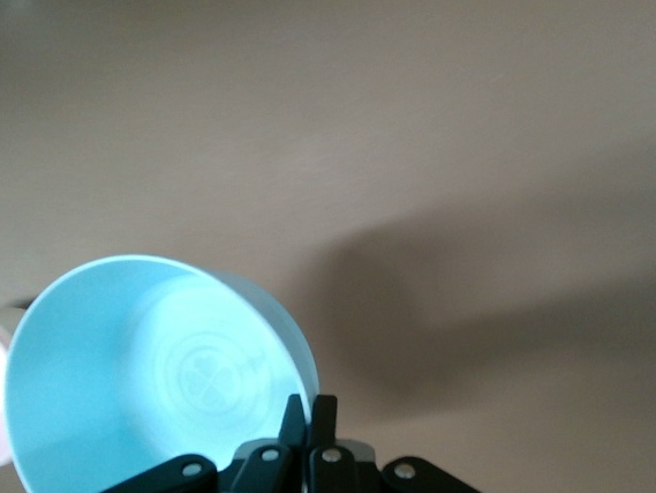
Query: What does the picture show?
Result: A black gripper is at the rim of a light blue, round, open container, with a soft shadow on the plain beige-grey surface behind it.
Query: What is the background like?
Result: A plain beige-grey surface with shadows
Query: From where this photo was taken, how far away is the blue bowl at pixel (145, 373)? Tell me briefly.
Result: That's 19.9 centimeters.
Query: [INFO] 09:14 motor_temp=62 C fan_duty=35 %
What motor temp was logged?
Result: The logged motor temperature was 62 C.
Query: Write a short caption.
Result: A black gripper at the rim of a light blue container.
